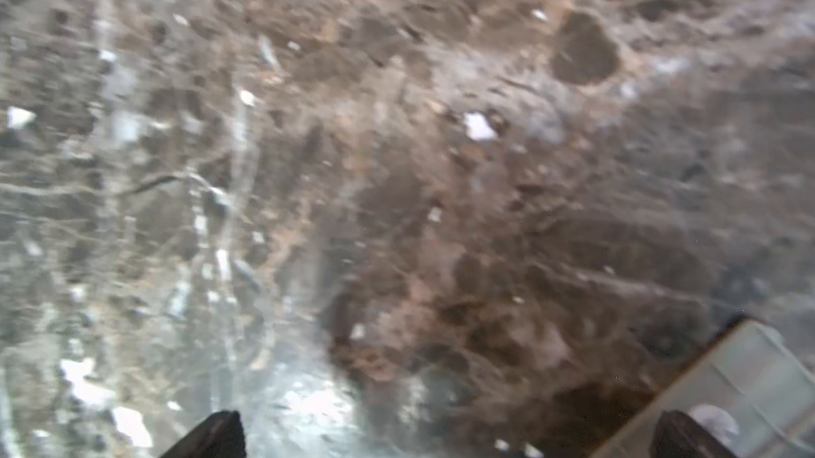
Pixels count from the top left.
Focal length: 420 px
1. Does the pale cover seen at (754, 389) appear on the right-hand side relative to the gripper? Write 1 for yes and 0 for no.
1
